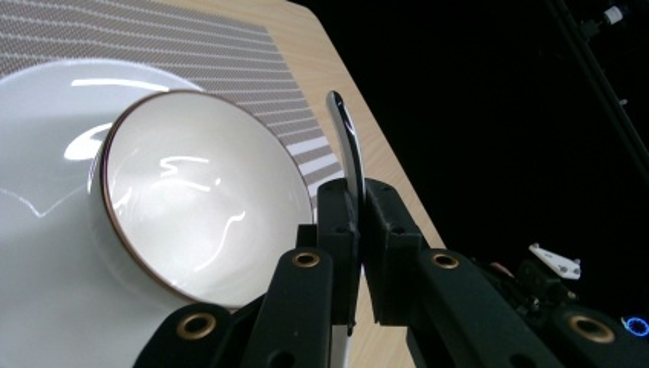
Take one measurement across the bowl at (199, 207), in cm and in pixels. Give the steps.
True size ~ 11.2 cm
Edge pixels: (133, 290), (252, 115)
Size in the image = sqrt((252 - 133)**2 + (290 - 115)**2) = 212 px
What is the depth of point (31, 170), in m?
0.161
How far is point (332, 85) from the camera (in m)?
0.471
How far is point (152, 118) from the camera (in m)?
0.163
